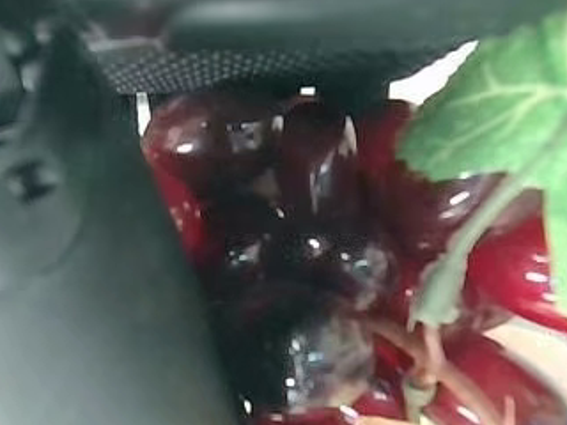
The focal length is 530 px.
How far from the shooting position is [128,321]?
0.062 meters

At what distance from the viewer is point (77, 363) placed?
5.9cm

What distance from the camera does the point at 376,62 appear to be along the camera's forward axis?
0.077 m

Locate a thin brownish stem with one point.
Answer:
(479, 409)

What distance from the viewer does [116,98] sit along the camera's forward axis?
2.42 inches

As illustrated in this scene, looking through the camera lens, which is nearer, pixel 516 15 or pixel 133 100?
pixel 516 15

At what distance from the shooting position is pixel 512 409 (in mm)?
109

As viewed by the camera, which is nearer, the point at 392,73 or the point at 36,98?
the point at 36,98

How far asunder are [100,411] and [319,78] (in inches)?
2.34

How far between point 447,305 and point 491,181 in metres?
0.023

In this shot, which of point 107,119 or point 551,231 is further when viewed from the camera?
point 551,231

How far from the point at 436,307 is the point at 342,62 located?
0.050 metres

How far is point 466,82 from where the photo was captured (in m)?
0.084

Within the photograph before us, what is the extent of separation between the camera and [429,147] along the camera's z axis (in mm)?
91

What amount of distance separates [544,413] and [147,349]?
83 millimetres

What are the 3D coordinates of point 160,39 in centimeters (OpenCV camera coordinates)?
(-1.4, -2.0, 6.0)

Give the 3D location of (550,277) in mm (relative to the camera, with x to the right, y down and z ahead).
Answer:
(44, 11, 98)

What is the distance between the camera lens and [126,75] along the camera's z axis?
3.11 inches
